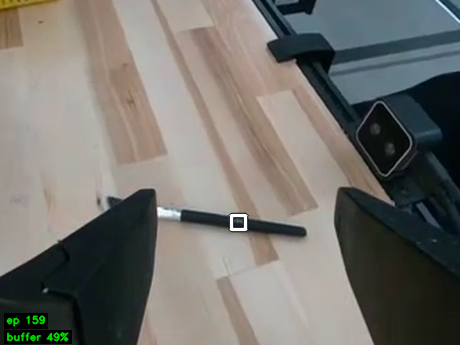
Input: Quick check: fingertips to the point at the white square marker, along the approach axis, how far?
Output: Approx. 0.157 m.
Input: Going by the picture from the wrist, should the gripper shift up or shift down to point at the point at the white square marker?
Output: Down.
